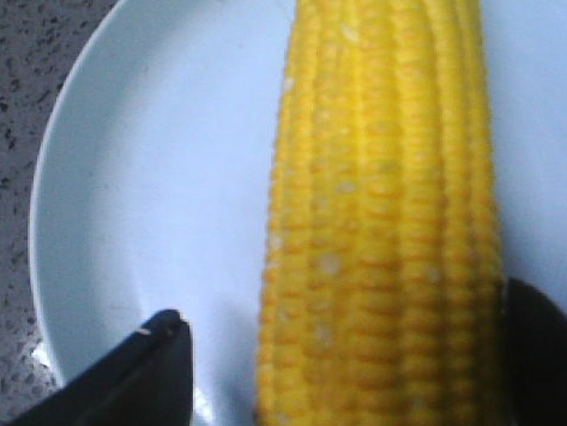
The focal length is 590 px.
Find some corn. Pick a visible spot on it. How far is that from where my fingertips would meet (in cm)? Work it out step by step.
Where the fingertips would meet: at (354, 348), depth ≈ 11.7 cm
Corn: at (381, 387), depth ≈ 10.0 cm
Ahead = object depth - fingertip depth = 10.0 - 11.7 = -1.7 cm
Right of the fingertips ≈ 0.4 cm
Down from the fingertips ≈ 0.2 cm
Straight-line distance = √(ahead² + right² + down²) = √((-1.7)² + 0.4² + 0.2²) = 1.8 cm
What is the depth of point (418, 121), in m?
0.115
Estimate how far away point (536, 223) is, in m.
0.156
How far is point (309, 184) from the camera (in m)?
0.115
